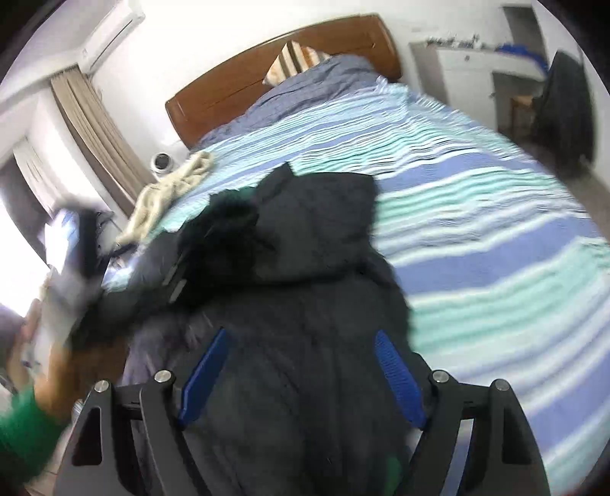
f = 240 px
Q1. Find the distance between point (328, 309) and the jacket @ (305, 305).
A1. About 25 mm

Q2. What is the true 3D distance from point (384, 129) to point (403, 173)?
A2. About 262 mm

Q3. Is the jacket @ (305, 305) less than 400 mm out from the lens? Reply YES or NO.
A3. YES

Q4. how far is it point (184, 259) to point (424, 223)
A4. About 292 mm

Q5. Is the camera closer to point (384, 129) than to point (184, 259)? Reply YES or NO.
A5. NO

